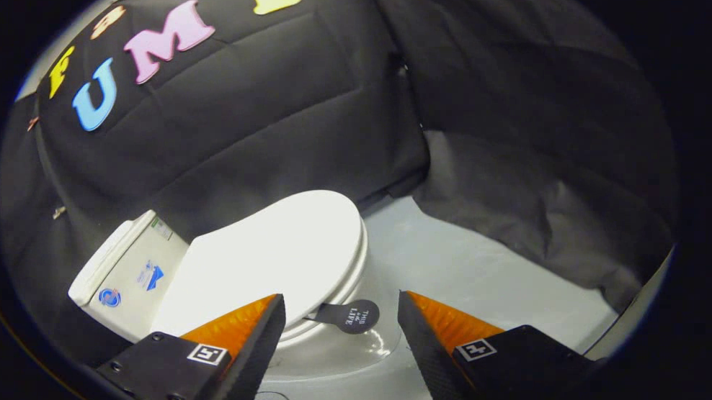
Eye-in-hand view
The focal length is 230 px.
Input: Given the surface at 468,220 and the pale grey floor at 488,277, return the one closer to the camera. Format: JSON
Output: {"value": "pale grey floor at 488,277"}
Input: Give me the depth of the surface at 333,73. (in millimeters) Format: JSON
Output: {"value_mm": 723}
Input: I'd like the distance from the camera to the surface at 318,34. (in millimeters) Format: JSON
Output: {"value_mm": 617}
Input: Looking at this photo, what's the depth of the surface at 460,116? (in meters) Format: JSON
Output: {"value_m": 0.670}
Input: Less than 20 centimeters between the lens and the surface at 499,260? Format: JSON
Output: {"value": false}
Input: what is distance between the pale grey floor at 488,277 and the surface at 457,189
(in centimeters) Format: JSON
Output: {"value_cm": 42.9}
